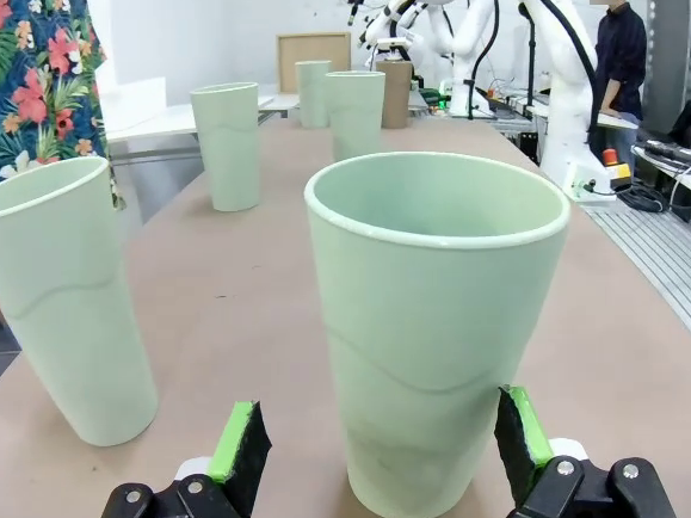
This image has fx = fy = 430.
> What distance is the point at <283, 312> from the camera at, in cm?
35.9
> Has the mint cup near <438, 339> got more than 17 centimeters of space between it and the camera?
No
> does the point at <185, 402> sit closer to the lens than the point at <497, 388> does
No
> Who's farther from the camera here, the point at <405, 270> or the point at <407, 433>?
point at <407, 433>
